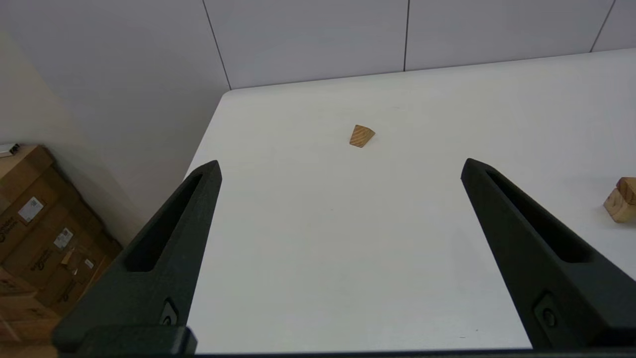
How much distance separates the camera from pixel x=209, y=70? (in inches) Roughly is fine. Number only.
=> 28
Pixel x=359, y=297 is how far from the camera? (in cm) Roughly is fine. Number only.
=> 34
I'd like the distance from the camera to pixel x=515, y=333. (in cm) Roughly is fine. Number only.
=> 30
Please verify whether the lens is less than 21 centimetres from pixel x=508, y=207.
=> yes
